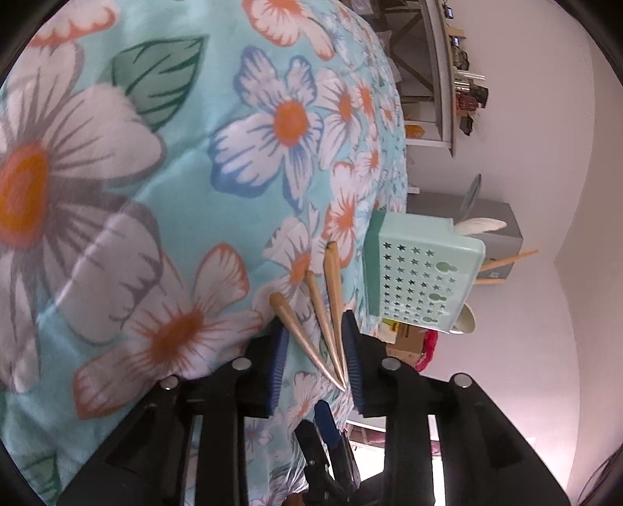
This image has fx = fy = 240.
Of the chopsticks at pixel (323, 323) and the spot at (516, 273), the one with the larger depth is the spot at (516, 273).
Between the grey cabinet at pixel (503, 243) and the chopsticks at pixel (323, 323), the distance is 2271 millimetres.
The difference in camera distance, the spot at (461, 285) minus the spot at (354, 99), is 114 millimetres.
The spot at (339, 225) is at a depth of 149 millimetres.
